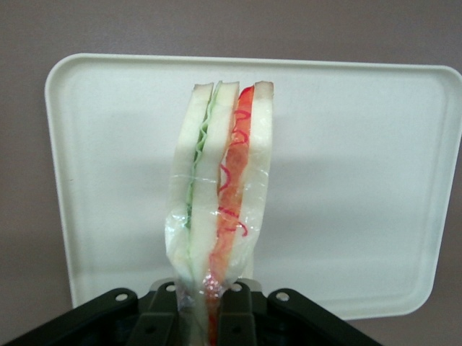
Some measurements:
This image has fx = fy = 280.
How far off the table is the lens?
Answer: It's 10.2in up.
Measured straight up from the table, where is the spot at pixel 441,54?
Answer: It's 0.0in up.
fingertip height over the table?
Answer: The tips are 4.3in up.
